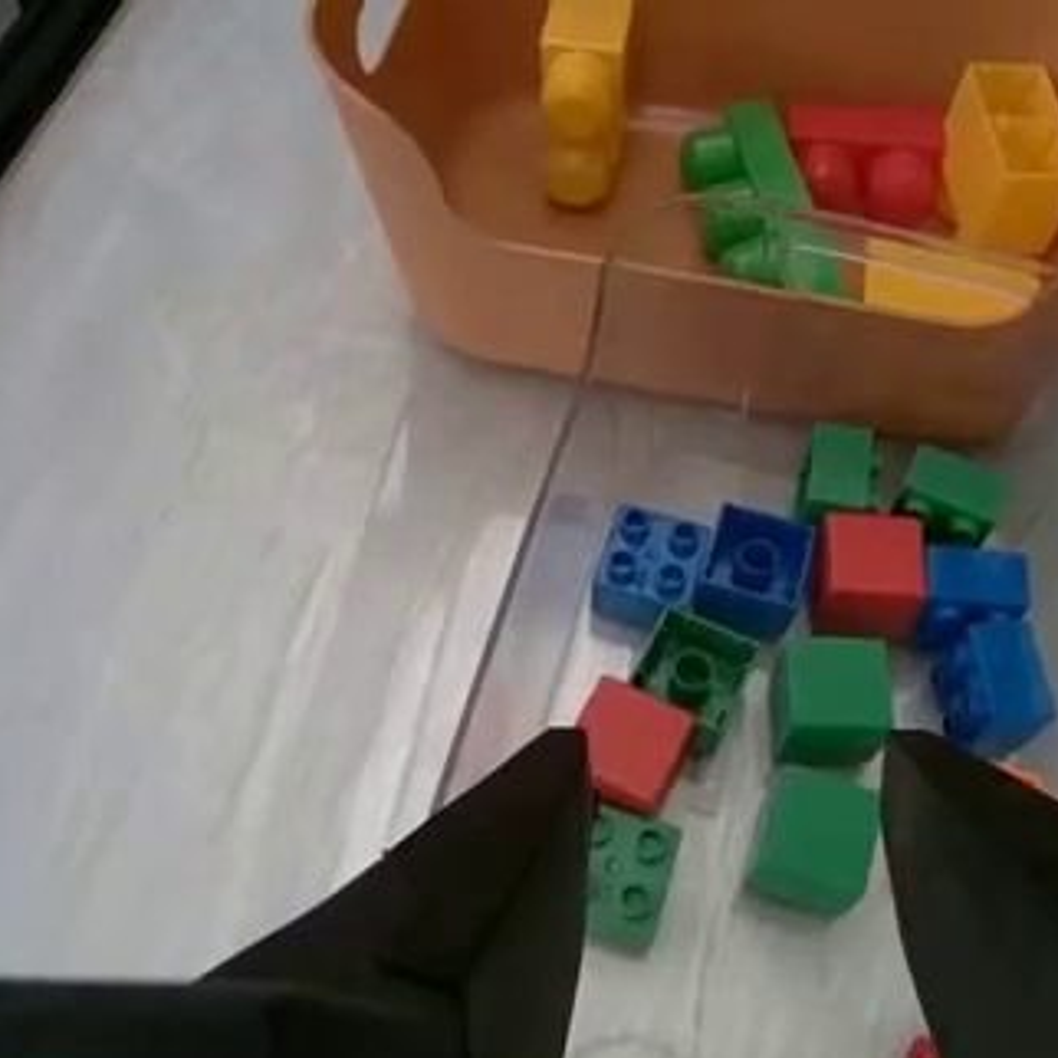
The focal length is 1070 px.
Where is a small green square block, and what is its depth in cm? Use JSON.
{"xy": [635, 842], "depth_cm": 29.9}
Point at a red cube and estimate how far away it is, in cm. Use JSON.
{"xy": [869, 563], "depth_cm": 33.6}
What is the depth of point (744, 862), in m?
0.32
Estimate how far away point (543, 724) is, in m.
0.34
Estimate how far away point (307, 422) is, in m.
0.39
